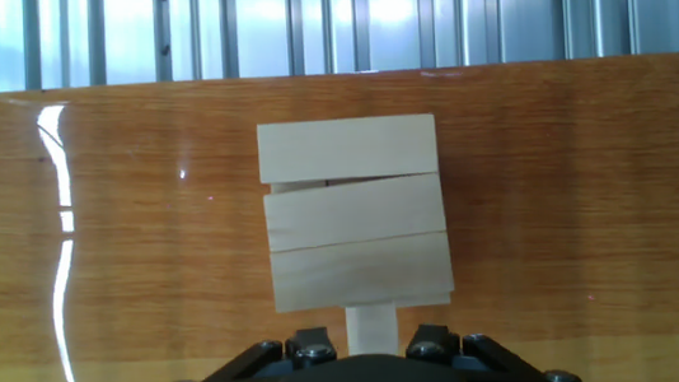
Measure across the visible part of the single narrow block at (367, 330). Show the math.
Real span ≈ 2.4 cm
Edges: (348, 332), (397, 328)
Apparent span = √((397 - 348)² + (332 - 328)²) = 49 px
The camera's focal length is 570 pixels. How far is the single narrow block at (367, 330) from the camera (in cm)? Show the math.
Depth = focal length × real span / apparent span = 570 × 2.4 / 49 = 27.9 cm
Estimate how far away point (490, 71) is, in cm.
34.1
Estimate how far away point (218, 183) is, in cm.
34.2
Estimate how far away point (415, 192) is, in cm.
24.2
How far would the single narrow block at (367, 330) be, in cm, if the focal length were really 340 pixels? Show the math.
Depth = focal length × real span / apparent span = 340 × 2.4 / 49 = 16.7 cm
